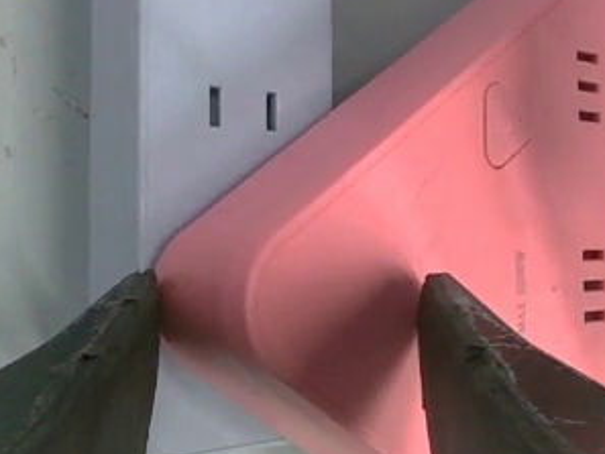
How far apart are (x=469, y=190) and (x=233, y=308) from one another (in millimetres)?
53

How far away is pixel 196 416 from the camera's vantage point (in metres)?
0.160

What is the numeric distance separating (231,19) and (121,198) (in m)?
0.040

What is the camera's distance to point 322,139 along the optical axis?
6.40 inches

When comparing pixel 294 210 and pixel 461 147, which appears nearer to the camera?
pixel 294 210

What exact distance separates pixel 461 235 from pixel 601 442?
0.082 metres

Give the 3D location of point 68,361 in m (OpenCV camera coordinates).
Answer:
(-0.028, 0.016, 0.105)

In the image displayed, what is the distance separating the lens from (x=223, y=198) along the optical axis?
16.0 centimetres

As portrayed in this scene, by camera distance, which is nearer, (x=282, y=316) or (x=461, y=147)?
(x=282, y=316)

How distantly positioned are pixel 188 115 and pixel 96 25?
0.103 feet

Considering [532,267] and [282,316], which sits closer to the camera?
[282,316]

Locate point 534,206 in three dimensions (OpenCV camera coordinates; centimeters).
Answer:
(4.6, -0.4, 17.3)

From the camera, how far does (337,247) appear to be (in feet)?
0.470

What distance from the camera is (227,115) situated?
16.6 cm

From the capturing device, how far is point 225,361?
14.3 centimetres

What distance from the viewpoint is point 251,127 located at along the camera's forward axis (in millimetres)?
169

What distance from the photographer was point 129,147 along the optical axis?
0.159 metres

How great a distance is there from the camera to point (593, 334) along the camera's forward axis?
0.607 feet

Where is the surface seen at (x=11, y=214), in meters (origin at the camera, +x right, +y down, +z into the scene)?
(-0.062, -0.003, 0.185)

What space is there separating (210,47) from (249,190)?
29mm

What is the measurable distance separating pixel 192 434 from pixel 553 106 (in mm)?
96
